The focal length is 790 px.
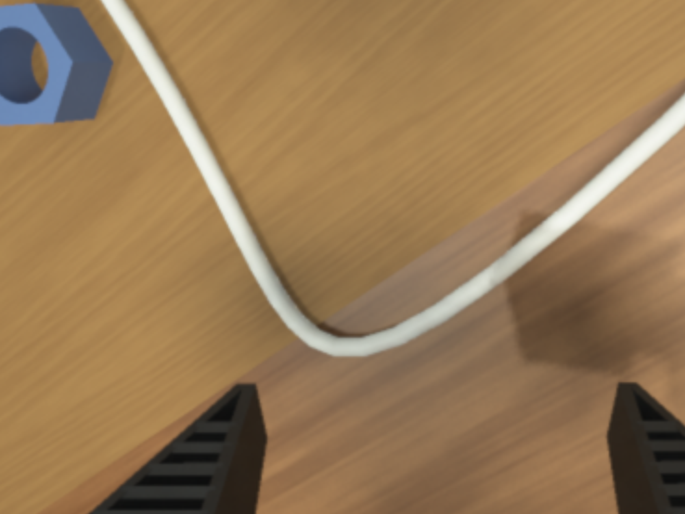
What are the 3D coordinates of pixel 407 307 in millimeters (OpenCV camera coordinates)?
(19, 14, 222)

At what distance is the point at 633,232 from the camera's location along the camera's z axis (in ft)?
0.633

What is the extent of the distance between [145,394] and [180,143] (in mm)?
83

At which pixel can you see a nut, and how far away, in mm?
(13, 71), 245 mm

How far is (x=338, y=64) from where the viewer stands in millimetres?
213

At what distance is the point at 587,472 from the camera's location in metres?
0.213

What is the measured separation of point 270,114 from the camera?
0.735 ft

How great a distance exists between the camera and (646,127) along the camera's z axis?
18.6cm

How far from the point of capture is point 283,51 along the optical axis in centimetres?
21.8

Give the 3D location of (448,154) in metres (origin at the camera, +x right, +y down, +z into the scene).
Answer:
(0.028, -0.027, 0.207)

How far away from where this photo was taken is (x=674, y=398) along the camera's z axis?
198mm

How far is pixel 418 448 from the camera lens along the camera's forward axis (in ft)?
0.759
